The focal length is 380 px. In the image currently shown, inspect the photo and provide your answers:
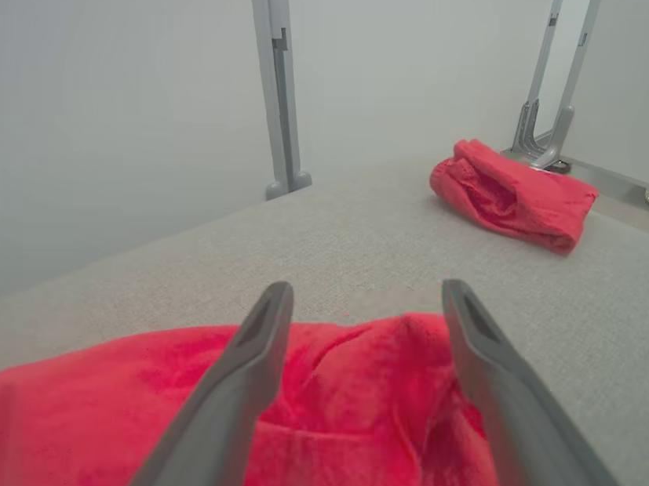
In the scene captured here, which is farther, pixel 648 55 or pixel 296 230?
pixel 648 55

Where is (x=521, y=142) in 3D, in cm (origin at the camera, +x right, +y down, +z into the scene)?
(69.1, -35.9, 130.3)

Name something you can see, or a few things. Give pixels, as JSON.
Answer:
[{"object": "red cloth", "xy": [359, 404]}]

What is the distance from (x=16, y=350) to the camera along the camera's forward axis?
27.6cm

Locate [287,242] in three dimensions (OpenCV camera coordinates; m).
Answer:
(-0.035, 0.000, 0.373)

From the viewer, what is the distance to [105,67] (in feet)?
1.804

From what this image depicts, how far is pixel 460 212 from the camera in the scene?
1.332ft

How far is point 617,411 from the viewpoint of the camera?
0.213 m

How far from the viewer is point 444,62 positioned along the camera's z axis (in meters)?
0.926

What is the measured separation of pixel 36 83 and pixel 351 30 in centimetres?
50.6

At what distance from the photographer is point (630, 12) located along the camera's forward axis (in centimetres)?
95.0

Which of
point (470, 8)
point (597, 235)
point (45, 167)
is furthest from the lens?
point (470, 8)

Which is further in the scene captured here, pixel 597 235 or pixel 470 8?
pixel 470 8

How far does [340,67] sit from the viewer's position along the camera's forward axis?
76.6cm

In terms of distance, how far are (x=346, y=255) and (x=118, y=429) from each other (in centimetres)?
22.4

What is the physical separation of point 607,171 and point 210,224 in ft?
4.007

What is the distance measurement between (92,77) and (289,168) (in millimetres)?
353

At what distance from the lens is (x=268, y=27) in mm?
654
